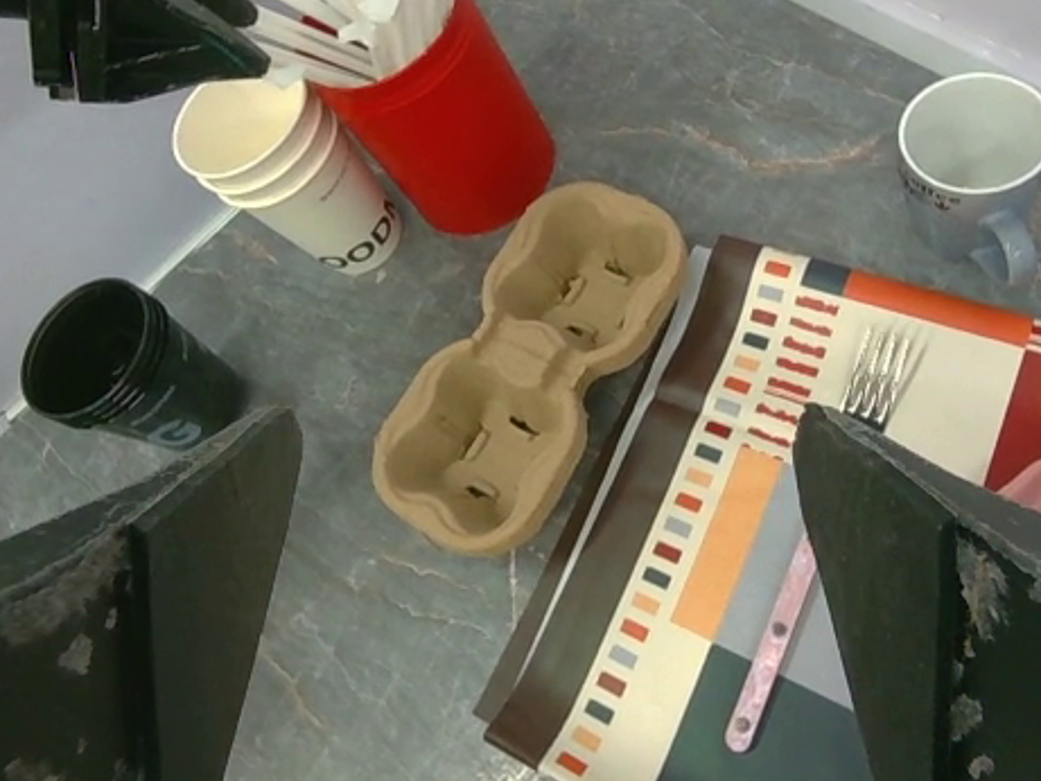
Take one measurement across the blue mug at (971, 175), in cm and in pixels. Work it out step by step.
Physical span ≈ 9.4 cm
Edges: (958, 258), (988, 73)
Span in the image = sqrt((988 - 958)^2 + (258 - 73)^2) = 187 px
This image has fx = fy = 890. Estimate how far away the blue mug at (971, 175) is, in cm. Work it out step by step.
Distance from the camera = focal length * physical span / span in the image = 890 * 9.4 / 187 = 44.7 cm
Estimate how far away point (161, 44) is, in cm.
38.6
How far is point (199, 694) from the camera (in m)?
0.109
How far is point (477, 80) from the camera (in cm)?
50.2
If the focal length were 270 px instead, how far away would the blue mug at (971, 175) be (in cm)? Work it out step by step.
Distance from the camera = focal length * physical span / span in the image = 270 * 9.4 / 187 = 13.6 cm
